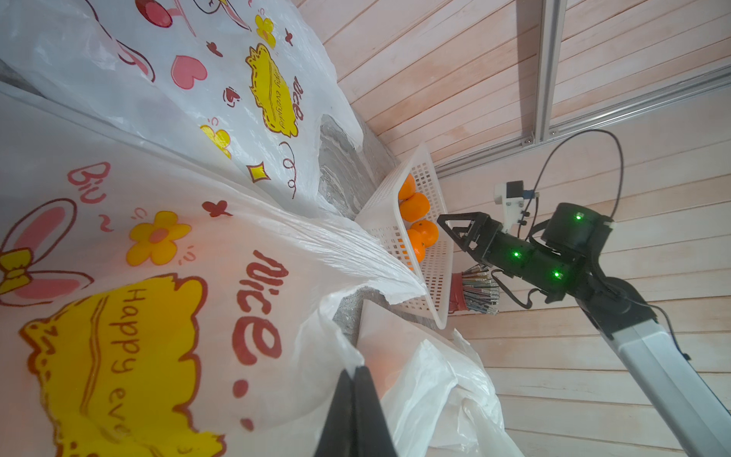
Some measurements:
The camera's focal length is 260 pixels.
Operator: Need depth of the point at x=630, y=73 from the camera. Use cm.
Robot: 60.7 cm
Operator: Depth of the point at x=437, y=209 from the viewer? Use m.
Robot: 0.689 m
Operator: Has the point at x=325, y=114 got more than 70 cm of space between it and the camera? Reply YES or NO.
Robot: NO
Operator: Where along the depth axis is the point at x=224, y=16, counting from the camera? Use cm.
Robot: 26.8 cm
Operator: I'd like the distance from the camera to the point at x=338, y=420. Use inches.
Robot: 2.7 in
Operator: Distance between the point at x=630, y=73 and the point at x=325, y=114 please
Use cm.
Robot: 70.2 cm
